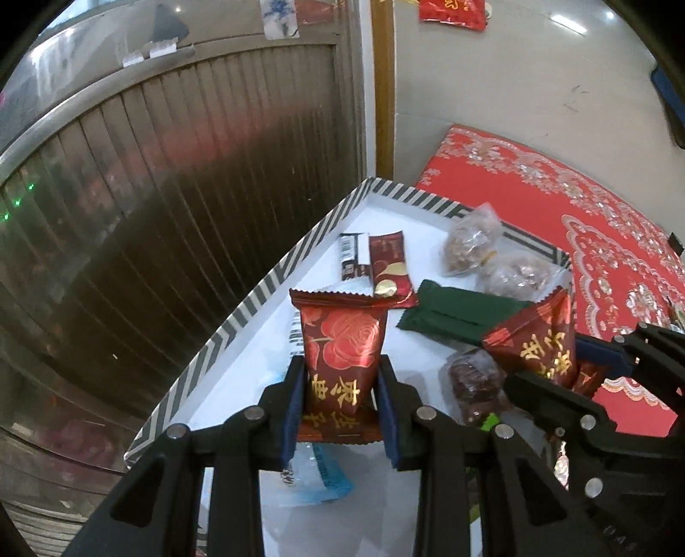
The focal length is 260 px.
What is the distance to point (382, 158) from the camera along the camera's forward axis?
638 millimetres

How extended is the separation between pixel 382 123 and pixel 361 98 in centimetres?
9.5

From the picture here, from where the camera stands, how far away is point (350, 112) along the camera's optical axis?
1.579 ft

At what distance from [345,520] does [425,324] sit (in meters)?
0.14

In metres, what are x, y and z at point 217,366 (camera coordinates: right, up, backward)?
(-0.084, -0.050, -0.164)

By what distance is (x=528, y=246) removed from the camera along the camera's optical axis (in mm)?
201

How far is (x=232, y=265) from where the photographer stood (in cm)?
34.5

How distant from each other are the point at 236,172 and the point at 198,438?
12.20 inches

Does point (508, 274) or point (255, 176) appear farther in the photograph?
point (255, 176)

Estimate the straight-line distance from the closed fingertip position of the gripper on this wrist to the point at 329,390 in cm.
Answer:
3.2

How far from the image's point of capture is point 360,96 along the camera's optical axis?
1.572ft

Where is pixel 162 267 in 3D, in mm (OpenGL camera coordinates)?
(-189, 30, -237)

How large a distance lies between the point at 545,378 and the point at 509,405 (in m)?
0.05

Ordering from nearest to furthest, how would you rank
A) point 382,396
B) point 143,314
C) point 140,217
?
1. point 382,396
2. point 140,217
3. point 143,314

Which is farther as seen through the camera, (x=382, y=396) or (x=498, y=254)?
(x=498, y=254)

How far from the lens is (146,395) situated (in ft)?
0.80

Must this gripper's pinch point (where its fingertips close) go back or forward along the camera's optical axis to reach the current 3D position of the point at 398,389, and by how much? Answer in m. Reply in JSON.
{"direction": "back", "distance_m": 0.038}

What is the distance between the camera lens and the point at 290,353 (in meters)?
0.17

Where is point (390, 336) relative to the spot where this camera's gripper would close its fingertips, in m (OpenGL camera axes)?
(0.037, 0.005, -0.054)

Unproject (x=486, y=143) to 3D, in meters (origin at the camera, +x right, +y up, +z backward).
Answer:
(0.317, 0.325, -0.429)

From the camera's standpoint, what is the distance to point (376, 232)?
0.820 ft

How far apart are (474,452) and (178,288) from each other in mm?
311

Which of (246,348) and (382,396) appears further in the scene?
(246,348)

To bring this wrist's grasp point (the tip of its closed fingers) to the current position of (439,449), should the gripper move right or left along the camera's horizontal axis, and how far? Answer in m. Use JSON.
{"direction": "right", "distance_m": 0.029}

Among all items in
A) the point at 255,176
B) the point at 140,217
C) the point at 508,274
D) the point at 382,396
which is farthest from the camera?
the point at 255,176

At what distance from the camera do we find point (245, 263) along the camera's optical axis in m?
0.37
